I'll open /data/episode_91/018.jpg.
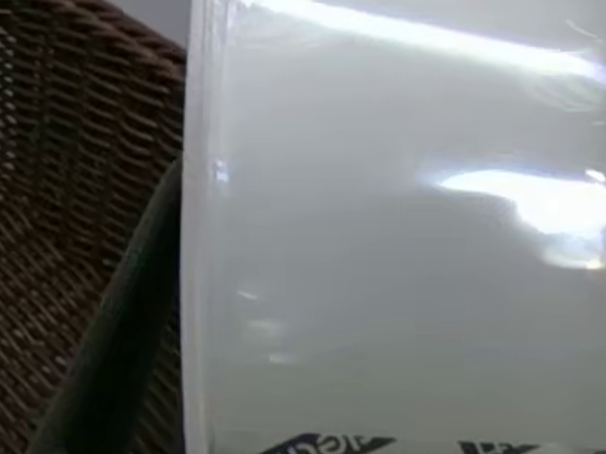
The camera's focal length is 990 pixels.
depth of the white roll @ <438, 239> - 6.5 centimetres
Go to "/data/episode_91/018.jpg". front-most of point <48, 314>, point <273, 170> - point <273, 170>
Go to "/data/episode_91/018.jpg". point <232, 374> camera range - 6.6 centimetres
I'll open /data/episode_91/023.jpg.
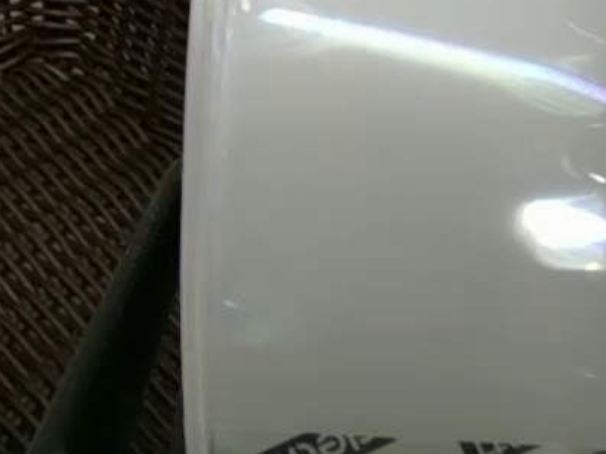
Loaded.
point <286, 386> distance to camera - 6.7 centimetres
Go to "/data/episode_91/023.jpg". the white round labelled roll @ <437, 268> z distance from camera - 6.6 centimetres
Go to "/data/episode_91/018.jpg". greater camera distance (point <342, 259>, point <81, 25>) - point <81, 25>
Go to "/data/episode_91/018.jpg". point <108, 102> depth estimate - 35.1 centimetres
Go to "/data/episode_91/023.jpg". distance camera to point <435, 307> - 6.6 centimetres
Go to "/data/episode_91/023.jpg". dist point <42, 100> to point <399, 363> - 31.0 centimetres
